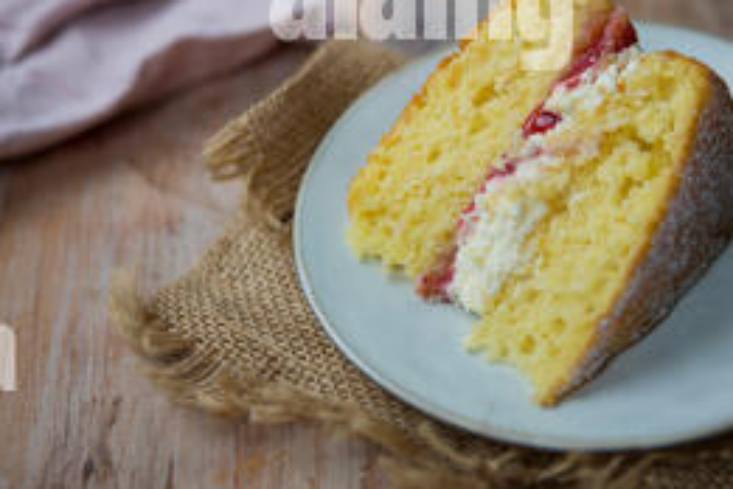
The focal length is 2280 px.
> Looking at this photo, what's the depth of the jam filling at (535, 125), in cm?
Somewhere near 61.0 cm.
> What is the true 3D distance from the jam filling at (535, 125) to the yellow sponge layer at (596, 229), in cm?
Approximately 4.0 cm.
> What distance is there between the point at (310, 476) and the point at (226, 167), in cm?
approx 10.9 cm
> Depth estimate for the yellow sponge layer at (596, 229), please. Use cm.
The yellow sponge layer at (596, 229) sits about 58.4 cm away.
